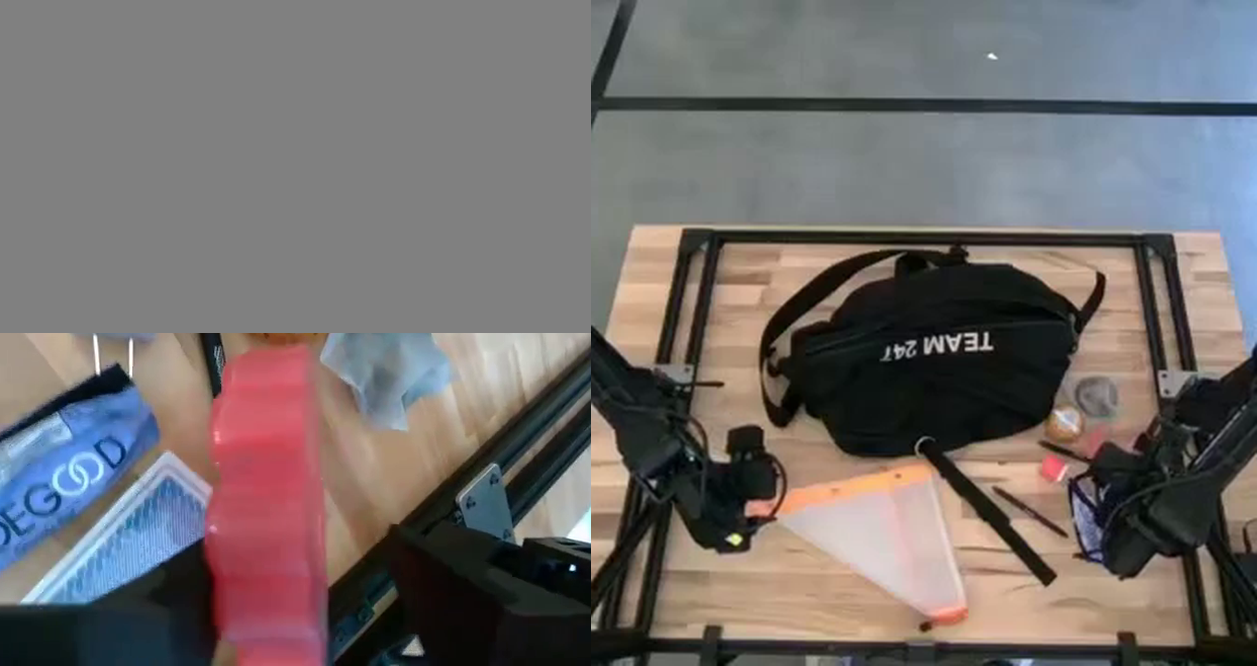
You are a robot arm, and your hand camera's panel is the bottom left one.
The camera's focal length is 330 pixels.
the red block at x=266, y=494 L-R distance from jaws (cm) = left by 1.4
